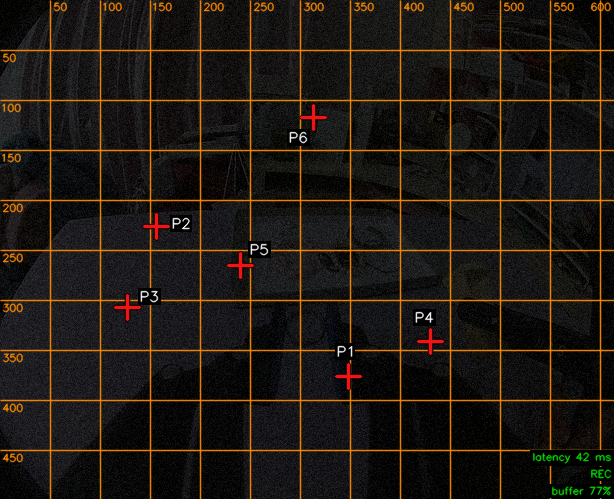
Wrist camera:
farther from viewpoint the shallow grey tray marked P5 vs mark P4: the shallow grey tray marked P5
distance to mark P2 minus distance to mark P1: 11.8 inches
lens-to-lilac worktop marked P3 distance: 9.0 inches
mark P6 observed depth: 28.8 inches
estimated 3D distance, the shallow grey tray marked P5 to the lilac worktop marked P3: 6.6 inches
